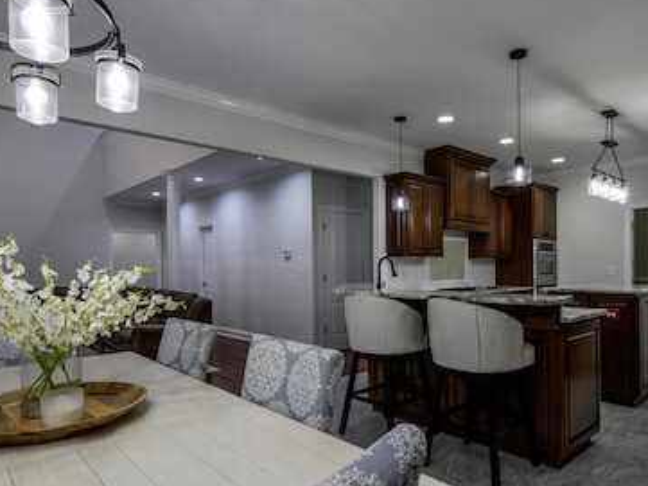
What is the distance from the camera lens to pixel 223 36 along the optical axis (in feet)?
9.56

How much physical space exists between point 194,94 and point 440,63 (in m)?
1.89

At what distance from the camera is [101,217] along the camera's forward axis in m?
9.82

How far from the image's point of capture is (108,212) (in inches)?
391

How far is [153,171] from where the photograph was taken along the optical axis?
7657 millimetres

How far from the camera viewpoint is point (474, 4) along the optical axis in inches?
97.5

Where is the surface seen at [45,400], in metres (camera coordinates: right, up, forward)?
(-0.77, -0.45, 1.32)

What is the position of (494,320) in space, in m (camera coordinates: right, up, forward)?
(0.91, -0.41, 2.34)

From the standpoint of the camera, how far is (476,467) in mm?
2522

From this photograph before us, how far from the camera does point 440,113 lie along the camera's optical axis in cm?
423

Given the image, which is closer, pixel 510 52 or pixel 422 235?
pixel 510 52

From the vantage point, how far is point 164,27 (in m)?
2.83

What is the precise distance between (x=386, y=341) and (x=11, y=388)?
6.22 feet

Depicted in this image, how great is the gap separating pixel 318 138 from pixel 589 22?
8.29 ft

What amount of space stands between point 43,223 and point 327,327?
6.22 meters

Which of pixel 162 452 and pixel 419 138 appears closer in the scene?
pixel 162 452

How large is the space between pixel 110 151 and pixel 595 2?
9.09 metres

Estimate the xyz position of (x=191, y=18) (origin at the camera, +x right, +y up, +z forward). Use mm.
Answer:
(-724, 1243, 2717)

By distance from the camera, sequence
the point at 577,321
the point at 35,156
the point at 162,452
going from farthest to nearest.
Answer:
the point at 35,156
the point at 577,321
the point at 162,452

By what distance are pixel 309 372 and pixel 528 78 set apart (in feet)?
9.65

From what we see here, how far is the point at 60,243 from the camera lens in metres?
9.28

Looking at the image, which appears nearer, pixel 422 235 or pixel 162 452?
pixel 162 452

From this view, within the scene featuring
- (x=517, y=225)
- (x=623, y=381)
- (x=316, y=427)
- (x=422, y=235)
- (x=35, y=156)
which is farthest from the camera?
(x=35, y=156)
